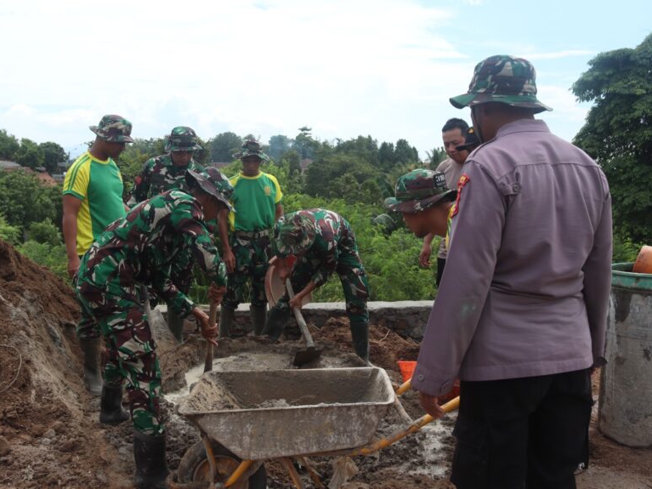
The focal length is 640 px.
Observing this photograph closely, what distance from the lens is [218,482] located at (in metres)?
3.08

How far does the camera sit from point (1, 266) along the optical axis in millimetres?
5162

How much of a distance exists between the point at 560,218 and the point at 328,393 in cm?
192

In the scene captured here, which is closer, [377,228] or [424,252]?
[424,252]

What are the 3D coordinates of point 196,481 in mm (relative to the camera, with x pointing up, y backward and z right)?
(-1185, -3167, -646)

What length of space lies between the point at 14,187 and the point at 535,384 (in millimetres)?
18586

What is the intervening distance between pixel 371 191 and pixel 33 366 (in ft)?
48.2

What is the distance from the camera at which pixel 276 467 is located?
3.76 m

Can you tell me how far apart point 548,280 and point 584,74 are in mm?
15757

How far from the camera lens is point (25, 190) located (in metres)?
18.0

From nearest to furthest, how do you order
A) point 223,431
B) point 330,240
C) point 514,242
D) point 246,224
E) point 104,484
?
point 514,242
point 223,431
point 104,484
point 330,240
point 246,224

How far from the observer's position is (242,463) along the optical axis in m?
2.91

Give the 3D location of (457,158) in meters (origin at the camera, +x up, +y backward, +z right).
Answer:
(0.67, -5.10, 1.03)

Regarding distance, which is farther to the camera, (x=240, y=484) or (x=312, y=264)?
(x=312, y=264)

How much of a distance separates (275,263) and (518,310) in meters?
3.01

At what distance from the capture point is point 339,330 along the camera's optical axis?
236 inches

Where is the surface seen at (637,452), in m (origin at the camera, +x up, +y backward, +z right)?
(-1.23, -3.93, 1.84)

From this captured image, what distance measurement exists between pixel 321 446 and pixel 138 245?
1.39 m

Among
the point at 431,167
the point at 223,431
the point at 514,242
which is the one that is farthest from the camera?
the point at 431,167

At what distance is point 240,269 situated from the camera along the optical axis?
228 inches

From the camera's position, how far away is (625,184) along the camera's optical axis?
51.1 feet

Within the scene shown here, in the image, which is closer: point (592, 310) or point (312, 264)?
point (592, 310)

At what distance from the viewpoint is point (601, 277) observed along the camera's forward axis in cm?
232
